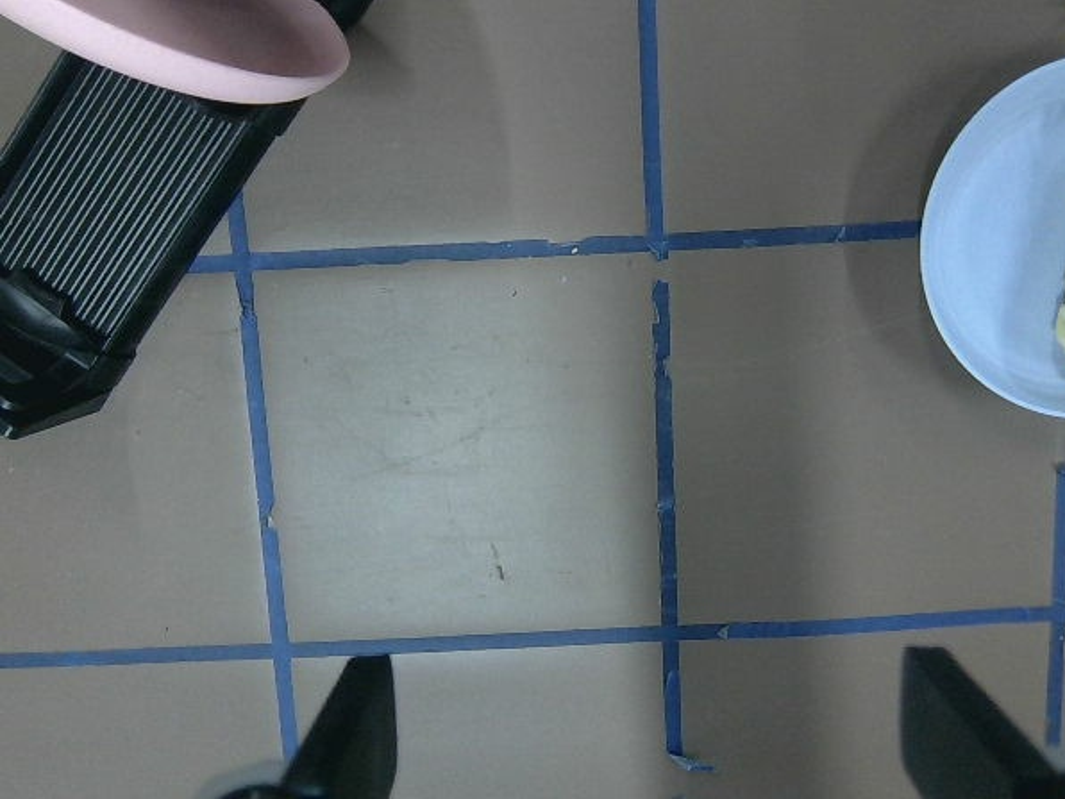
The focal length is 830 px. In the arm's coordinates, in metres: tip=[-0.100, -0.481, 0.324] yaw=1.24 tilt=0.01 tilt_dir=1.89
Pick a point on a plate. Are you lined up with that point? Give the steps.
Plate: at (1010, 190)
Spot straight below the gripper: (596, 411)
Gap right in the image ≈ 0.239 m
Gap up in the image ≈ 0.122 m
Image right, in the arm's axes = (cos(yaw), sin(yaw)) = (cos(1.24), sin(1.24)) = (0.325, 0.946)
Image up, in the arm's axes = (-sin(yaw), cos(yaw)) = (-0.946, 0.325)
Move = gap right × image right + gap up × image up = 0.239 × (0.325, 0.946) + 0.122 × (-0.946, 0.325) = (-0.038, 0.266) m
Goal = tip + move = (-0.100, -0.481) + (-0.038, 0.266) = (-0.138, -0.215) m
Distance to move = √((-0.038)² + 0.266²) = 0.269 m
Lined up (within 0.02 m)? 0.269 ≥ 0.02, so no
